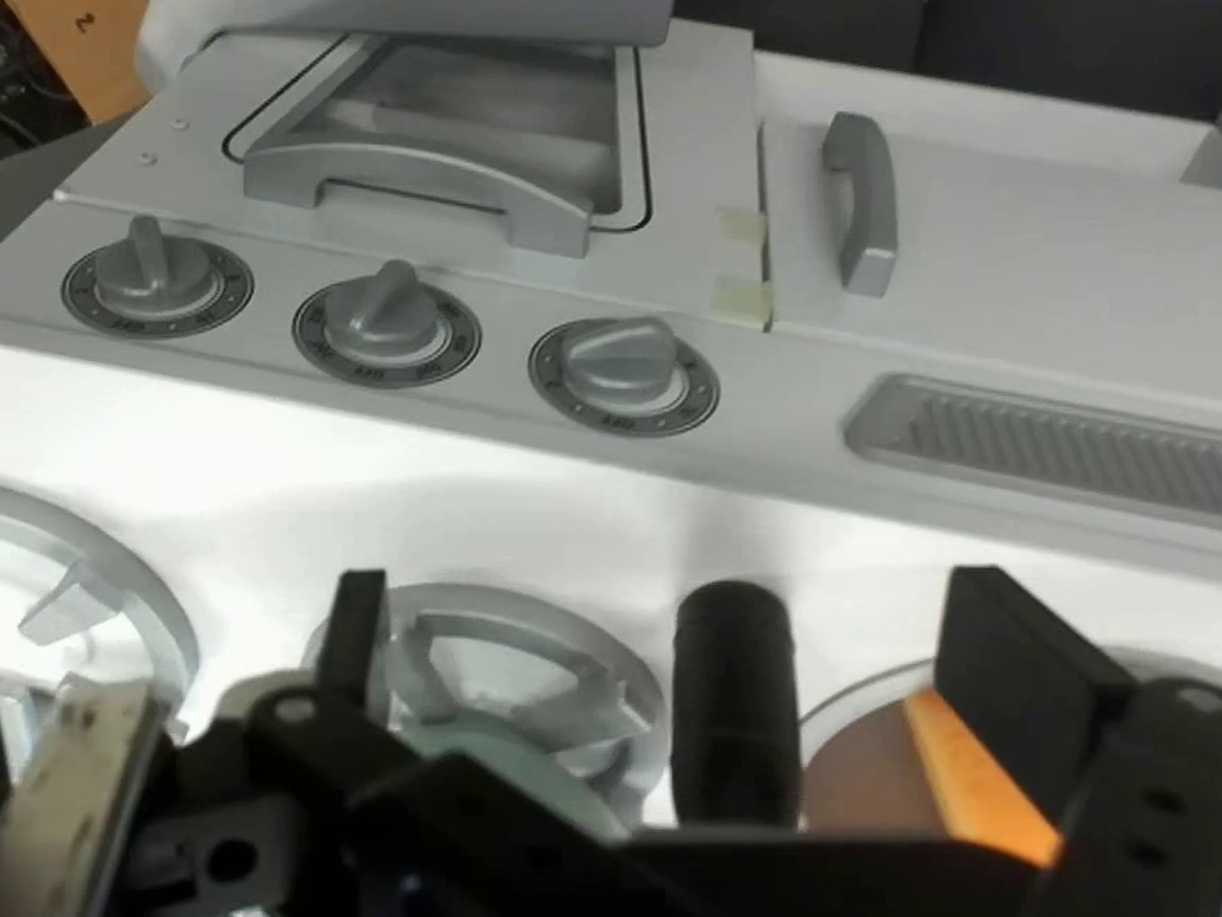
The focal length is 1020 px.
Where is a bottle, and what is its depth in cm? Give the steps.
Position in the image: (735, 709)
Edges: (672, 704), (797, 704)
Span in pixels = 797 - 672 = 125 px
Actual span ≈ 3.4 cm
Depth = focal length * actual span / span in pixels = 1020 * 3.4 / 125 = 27.7 cm
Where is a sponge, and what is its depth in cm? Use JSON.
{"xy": [974, 780], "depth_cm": 29.6}
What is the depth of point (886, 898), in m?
0.088
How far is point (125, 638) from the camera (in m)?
0.359
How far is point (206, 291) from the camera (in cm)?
32.2
